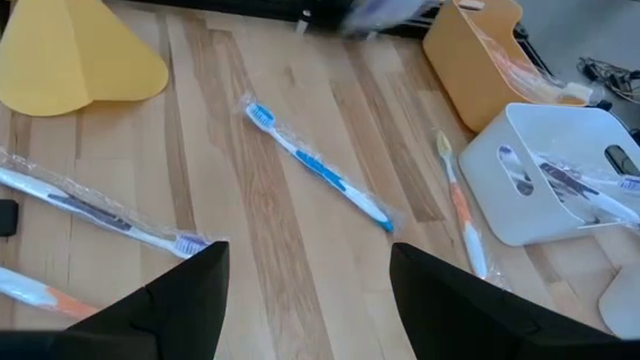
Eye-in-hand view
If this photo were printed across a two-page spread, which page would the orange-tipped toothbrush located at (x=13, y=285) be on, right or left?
left
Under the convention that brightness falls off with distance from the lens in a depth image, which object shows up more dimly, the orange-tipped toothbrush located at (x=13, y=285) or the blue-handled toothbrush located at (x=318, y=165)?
the blue-handled toothbrush
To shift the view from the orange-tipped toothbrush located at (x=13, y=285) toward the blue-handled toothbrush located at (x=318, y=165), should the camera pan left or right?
right
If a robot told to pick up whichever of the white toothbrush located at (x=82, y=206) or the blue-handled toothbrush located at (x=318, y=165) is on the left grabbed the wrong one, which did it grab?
the blue-handled toothbrush
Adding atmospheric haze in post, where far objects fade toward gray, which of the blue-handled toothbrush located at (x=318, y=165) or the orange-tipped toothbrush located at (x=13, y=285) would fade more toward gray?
the blue-handled toothbrush
